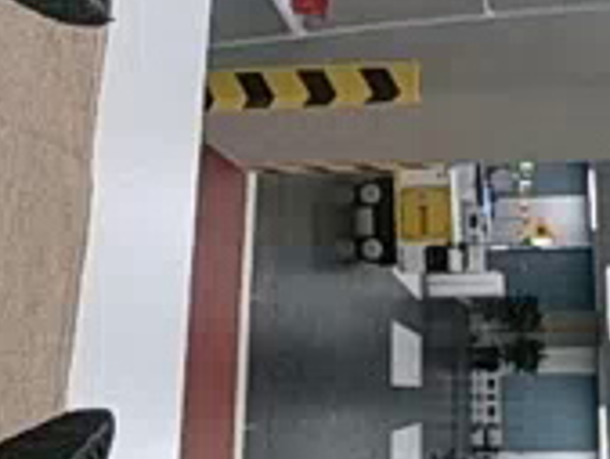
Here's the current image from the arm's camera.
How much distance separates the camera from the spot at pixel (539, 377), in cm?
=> I'd say 988.5 centimeters.
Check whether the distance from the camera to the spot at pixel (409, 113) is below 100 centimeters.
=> no
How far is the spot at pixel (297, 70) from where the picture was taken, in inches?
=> Somewhere near 91.5 inches.
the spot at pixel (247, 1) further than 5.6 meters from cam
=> no
